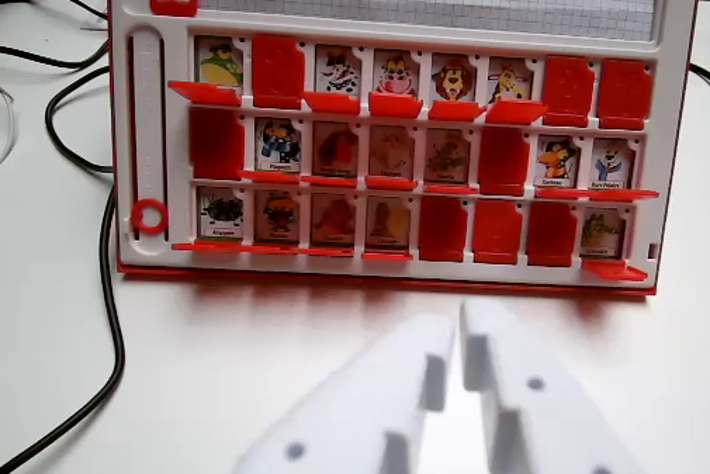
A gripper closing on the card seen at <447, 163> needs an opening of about 2.4 centimetres.
